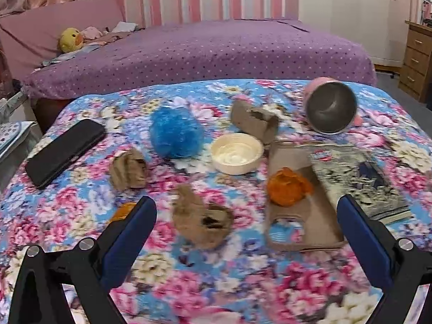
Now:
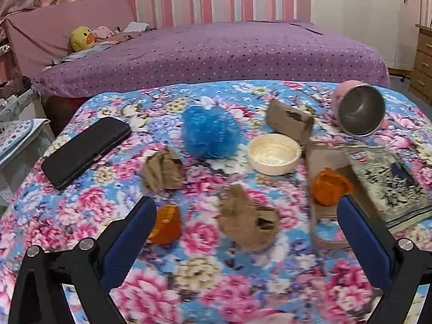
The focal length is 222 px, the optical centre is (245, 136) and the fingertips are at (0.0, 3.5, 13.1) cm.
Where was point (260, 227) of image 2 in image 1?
[206, 226]
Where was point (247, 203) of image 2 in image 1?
[194, 202]
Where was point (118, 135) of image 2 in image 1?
[94, 137]
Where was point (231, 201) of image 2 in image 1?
[181, 200]
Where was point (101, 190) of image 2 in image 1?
[76, 189]
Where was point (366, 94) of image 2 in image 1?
[339, 91]
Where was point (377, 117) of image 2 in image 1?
[348, 115]
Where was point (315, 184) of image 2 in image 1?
[271, 184]
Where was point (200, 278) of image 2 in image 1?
[155, 272]
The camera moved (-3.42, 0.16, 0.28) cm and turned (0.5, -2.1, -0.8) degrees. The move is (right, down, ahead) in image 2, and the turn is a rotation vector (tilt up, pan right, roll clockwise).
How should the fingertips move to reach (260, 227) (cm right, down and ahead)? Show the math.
Same point in image 1: (206, 226)
Lens distortion: too large to triangulate
Estimated depth ≈ 15.0 cm
Right of the camera ≈ 1.1 cm
Down from the camera ≈ 6.5 cm
From the fingertips = (right, down, depth) − fingertips = (1.1, 6.5, 15.0) − (0.0, 3.5, 13.1) = (1.1, 3.0, 1.9) cm
Would closing now pinch that exact spot? no
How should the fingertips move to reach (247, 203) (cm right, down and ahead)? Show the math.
Same point in image 1: (194, 202)
Lens distortion: small
Corrected for the turn = (194, 202) rotated by (-0.5, 2.1, 0.8) degrees = (201, 203)
Parallax in x = 201 − 247 = -46 px
Pixels from centre = 201 − 245 = -44 px
Depth = (focal length × move right − pixels from centre × move ahead) / parallax = (222 × (-3.42) − (-44) × 0.28) / (-46) = (-759.24 − (-12.32)) / (-46) = -746.92 / (-46) = 16.2 cm
Right of the camera ≈ 0.2 cm
Down from the camera ≈ 5.1 cm
From the fingertips = (right, down, depth) − fingertips = (0.2, 5.1, 16.2) − (0.0, 3.5, 13.1) = (0.2, 1.6, 3.1) cm
Would closing now pinch that exact spot? no
